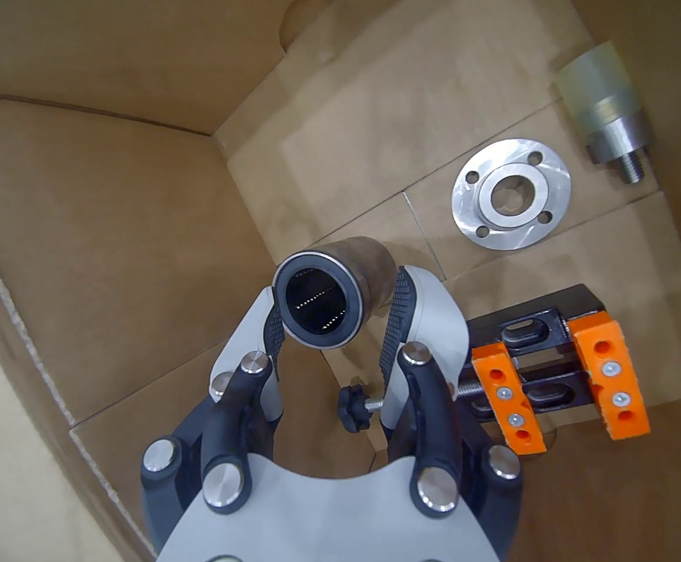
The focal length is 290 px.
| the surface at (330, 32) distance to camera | 6 in |
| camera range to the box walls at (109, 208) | 5 in |
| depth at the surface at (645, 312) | 6 in |
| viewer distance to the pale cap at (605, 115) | 5 in |
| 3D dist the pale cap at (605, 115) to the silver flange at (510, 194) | 2 in |
